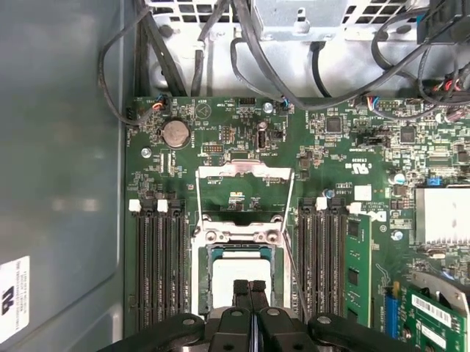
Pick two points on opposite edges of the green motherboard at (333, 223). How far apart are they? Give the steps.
Real span ≈ 25.6 cm
Opposite edges: (126, 220), (464, 226)
Apparent span = √((464 − 126)² + (226 − 220)²) = 338 px
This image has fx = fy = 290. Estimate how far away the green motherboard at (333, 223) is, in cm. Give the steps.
Depth = focal length × real span ÷ apparent span = 290 × 25.6 ÷ 338 = 22.0 cm
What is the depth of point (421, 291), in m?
0.192
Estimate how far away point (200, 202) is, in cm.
22.2
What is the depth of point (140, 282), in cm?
22.1
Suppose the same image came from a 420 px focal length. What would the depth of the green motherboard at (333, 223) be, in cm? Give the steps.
Depth = focal length × real span ÷ apparent span = 420 × 25.6 ÷ 338 = 31.8 cm
